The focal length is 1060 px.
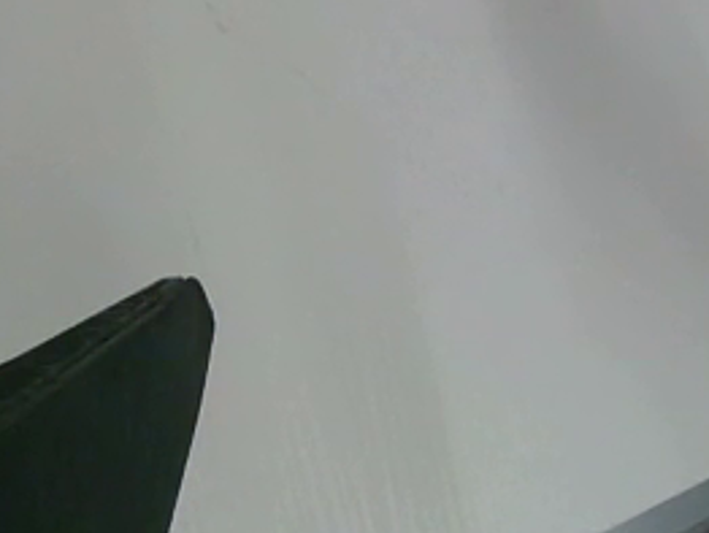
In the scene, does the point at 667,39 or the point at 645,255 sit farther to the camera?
the point at 667,39

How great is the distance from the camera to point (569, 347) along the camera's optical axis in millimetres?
405

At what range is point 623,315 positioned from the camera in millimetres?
429

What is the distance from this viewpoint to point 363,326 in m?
0.349

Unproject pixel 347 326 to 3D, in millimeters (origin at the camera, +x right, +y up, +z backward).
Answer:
(-1, -19, -345)

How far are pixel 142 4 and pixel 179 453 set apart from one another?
215mm

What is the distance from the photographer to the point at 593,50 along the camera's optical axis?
46.5 centimetres

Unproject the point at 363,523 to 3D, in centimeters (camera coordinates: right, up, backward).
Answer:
(0.4, -7.7, -33.1)

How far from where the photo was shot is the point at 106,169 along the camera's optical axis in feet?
1.013

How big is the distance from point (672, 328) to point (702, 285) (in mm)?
35

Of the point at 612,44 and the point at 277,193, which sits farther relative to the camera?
the point at 612,44

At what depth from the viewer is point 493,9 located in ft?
1.406

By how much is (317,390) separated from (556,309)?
11.7 cm

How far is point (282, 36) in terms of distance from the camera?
35.9 centimetres

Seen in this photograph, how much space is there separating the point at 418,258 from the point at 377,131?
47 mm

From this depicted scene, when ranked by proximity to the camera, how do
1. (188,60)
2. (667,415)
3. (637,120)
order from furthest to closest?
(637,120), (667,415), (188,60)

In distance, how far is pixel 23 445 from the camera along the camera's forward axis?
0.333ft

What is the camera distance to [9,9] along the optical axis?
0.994 ft

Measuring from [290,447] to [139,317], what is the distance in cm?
19.6

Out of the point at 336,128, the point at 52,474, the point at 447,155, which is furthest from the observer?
the point at 447,155

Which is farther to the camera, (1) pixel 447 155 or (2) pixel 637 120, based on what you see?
(2) pixel 637 120

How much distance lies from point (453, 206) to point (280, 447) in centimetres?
11.4

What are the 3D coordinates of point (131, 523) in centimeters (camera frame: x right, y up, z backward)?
(-2.5, -2.9, -12.8)
